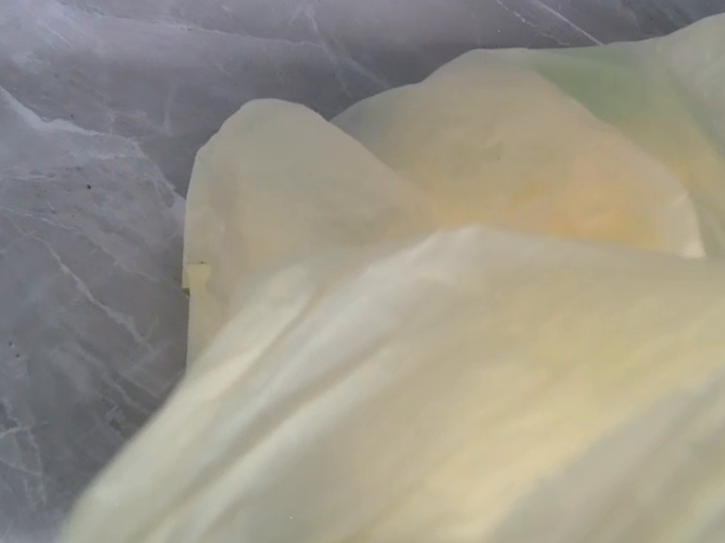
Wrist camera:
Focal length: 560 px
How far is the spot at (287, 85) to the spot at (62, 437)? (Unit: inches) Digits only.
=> 6.4
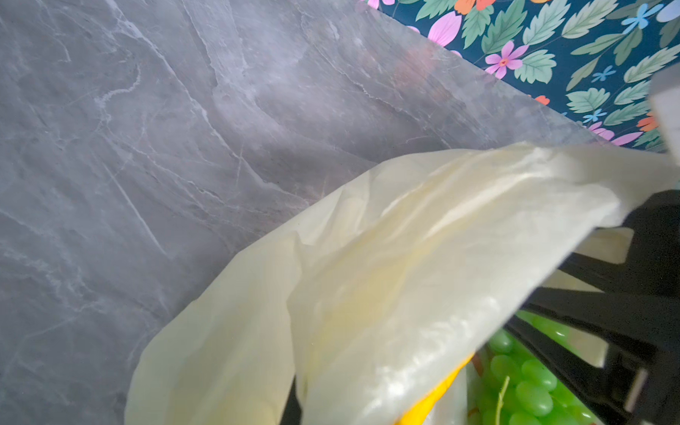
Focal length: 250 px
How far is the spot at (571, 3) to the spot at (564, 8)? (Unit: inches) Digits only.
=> 0.3
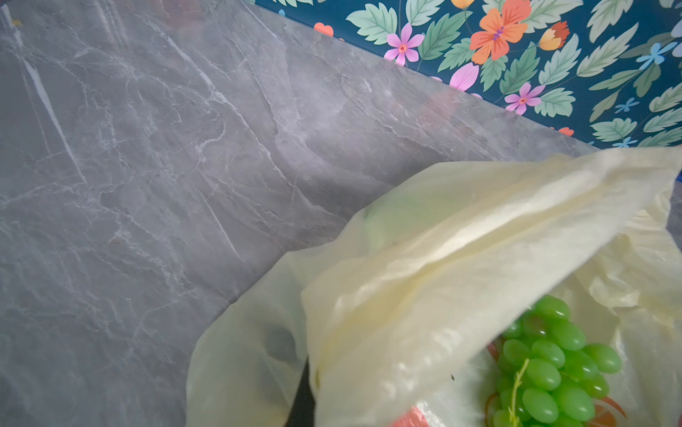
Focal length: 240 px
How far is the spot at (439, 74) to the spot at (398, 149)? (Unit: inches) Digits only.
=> 9.1
